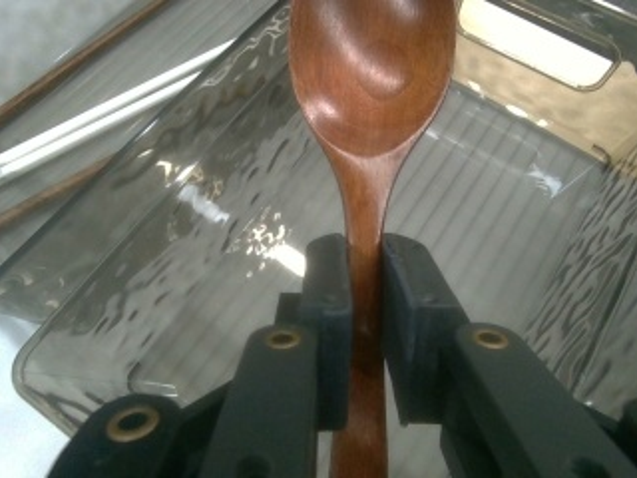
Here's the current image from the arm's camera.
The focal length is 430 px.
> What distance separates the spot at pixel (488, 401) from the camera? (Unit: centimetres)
5.5 cm
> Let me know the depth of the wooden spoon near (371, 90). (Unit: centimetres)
8.3 cm
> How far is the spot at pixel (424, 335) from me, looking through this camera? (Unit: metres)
0.071 m
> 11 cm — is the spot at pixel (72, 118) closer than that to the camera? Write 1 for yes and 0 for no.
0
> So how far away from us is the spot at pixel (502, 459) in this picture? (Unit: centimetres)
5.0 cm
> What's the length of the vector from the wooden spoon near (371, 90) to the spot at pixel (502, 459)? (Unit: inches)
2.5 in
